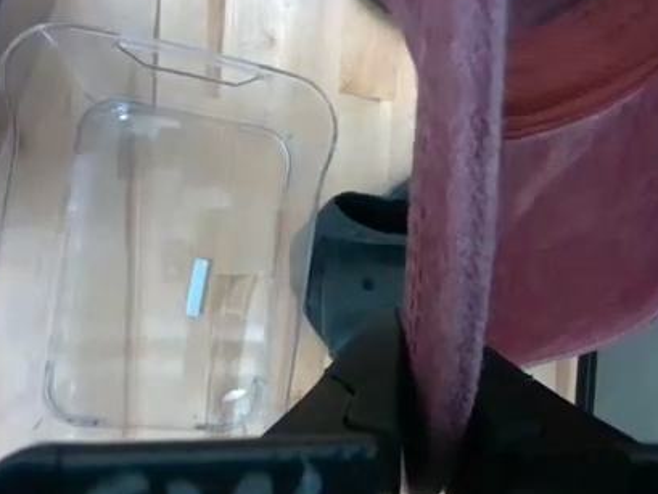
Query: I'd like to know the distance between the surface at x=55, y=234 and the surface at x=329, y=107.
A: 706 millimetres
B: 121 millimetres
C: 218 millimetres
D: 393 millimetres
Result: C
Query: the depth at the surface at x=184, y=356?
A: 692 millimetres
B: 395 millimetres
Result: B
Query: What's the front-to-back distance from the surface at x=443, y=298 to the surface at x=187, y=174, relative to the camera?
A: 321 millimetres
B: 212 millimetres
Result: A
